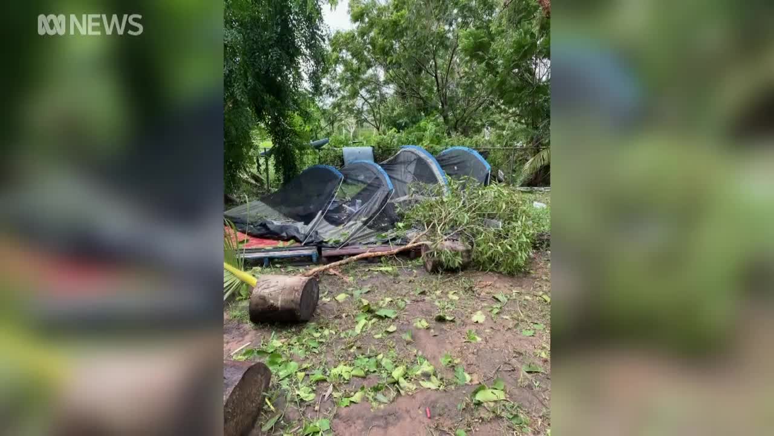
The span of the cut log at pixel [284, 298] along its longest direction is 53 cm.
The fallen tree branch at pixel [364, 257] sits 503 cm from the camera.
